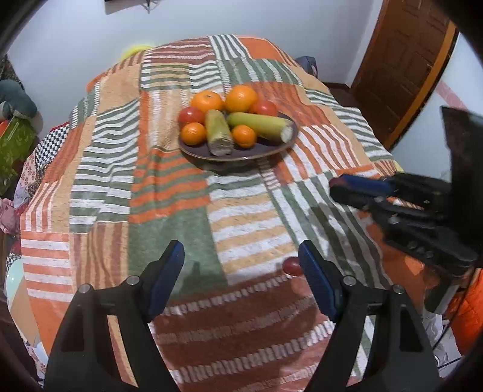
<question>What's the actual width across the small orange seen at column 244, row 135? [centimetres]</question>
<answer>3.6</answer>
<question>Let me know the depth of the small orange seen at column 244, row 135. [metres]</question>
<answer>0.243</answer>
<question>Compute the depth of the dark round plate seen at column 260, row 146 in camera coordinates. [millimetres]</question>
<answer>266</answer>
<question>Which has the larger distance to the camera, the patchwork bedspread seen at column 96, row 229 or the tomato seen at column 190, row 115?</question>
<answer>tomato</answer>
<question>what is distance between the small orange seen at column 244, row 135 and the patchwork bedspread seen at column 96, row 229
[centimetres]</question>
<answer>23.1</answer>
